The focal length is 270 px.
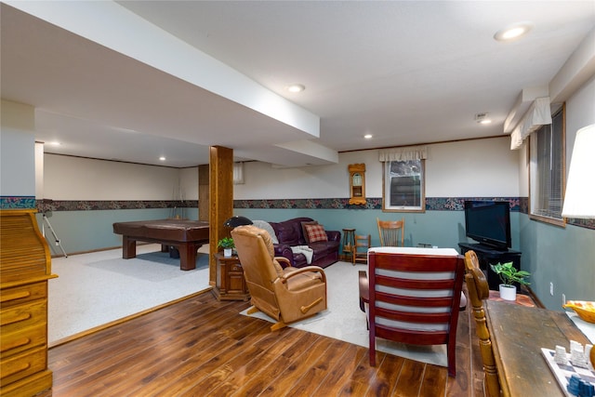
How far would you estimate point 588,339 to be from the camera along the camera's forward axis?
1142 mm

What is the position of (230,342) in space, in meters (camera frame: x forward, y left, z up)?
(2.55, 0.65, -1.38)

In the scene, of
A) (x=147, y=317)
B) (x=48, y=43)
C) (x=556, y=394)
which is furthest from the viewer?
(x=147, y=317)

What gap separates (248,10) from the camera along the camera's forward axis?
5.31ft

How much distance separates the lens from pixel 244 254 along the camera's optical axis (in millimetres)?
2969

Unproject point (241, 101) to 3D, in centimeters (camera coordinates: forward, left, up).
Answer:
(244, 52, 89)

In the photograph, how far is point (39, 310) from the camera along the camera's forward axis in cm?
189

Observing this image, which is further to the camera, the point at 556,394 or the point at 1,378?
the point at 1,378

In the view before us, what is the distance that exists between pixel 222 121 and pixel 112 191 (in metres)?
6.33

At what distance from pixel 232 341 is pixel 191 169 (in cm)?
751

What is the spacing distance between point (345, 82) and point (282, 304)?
7.68 ft

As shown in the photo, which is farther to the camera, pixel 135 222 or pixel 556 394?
pixel 135 222

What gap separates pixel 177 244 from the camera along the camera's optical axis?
521 centimetres

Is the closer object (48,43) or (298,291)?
(48,43)

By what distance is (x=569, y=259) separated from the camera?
244cm

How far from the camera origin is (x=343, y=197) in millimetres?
6312

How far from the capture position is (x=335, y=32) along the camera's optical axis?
183 cm

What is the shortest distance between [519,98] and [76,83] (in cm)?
429

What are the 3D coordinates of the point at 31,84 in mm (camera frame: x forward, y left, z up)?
(2004, 2005, 861)

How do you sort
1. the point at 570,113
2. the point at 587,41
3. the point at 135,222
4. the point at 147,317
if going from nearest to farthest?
the point at 587,41 → the point at 570,113 → the point at 147,317 → the point at 135,222

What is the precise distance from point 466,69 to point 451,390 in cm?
261

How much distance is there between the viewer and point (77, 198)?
6.77 metres

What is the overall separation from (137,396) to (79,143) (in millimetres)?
5449
